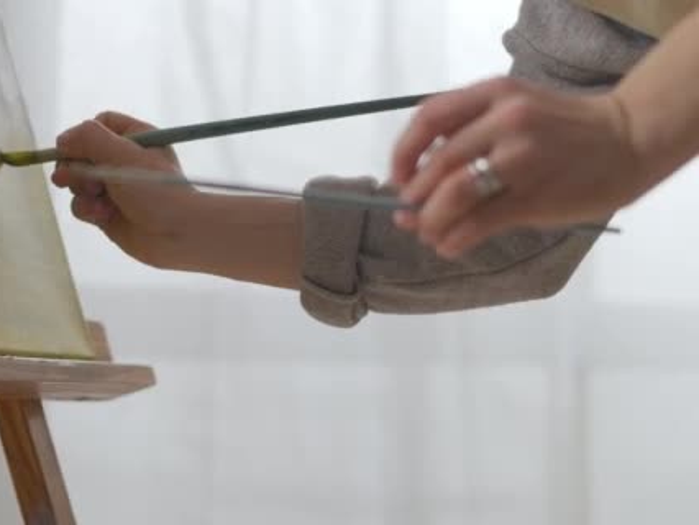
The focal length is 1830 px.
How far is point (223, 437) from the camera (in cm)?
147.9
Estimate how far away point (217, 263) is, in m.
1.23
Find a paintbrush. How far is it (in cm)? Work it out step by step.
Location: (266, 189)
Opposite edges: (74, 169), (616, 228)
Size in pixels = √((616 − 74)² + (228 − 169)²) = 545 px
Real size ≈ 30.0 cm
Distance = focal length × real size / size in pixels = 1830 × 30.0 / 545 = 100.7 cm
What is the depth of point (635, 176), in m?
0.90
